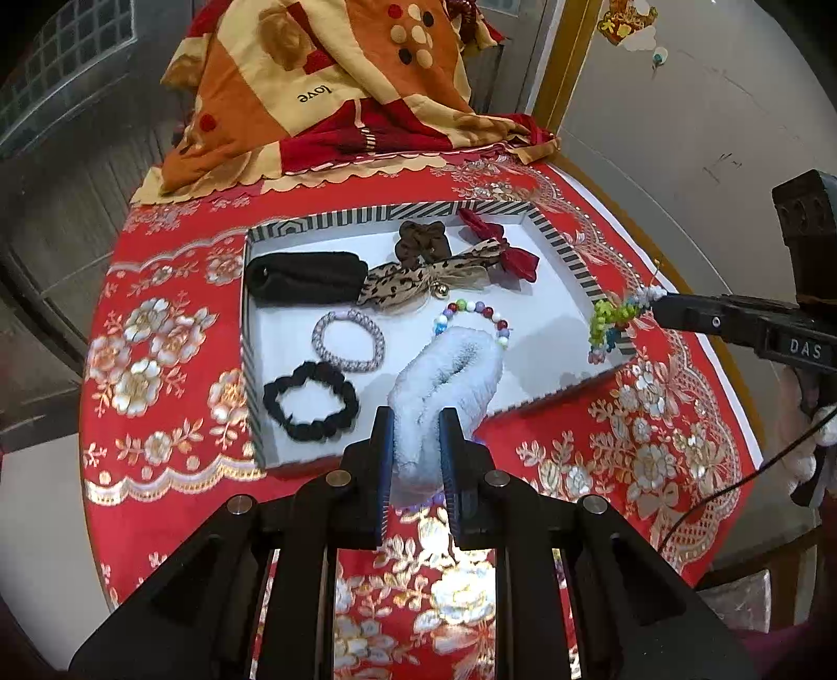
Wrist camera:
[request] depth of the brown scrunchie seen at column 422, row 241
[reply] 0.299 meters
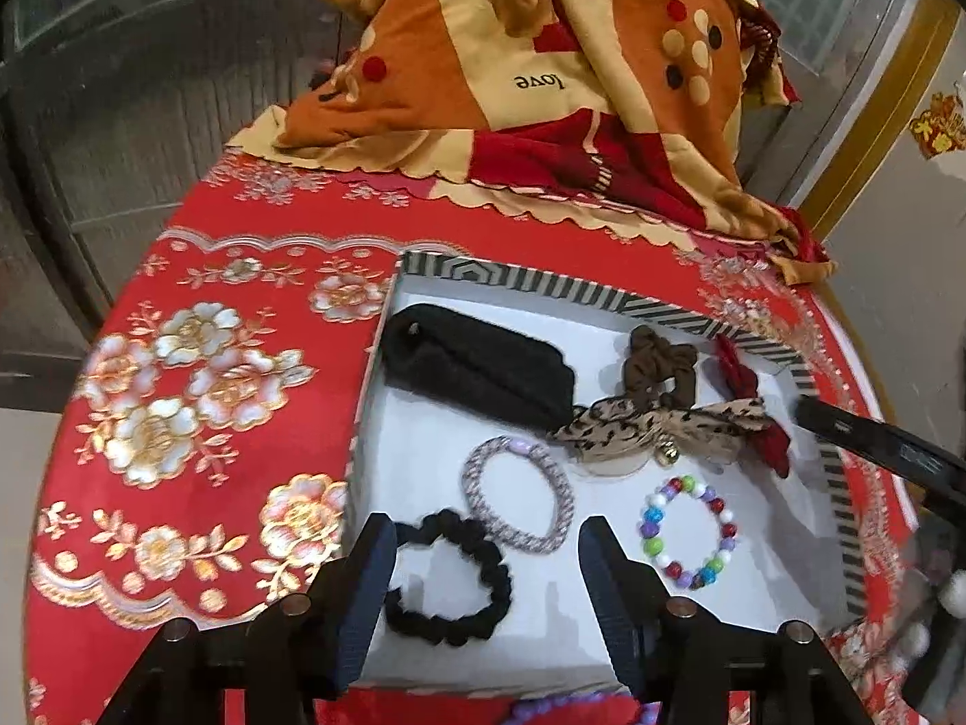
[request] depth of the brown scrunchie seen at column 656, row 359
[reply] 0.243 meters
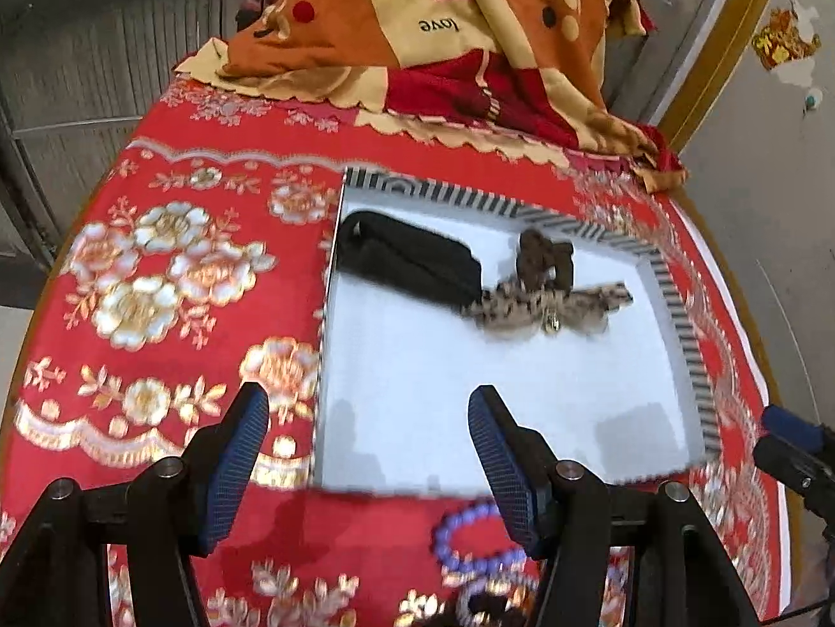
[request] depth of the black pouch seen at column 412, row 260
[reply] 0.263 meters
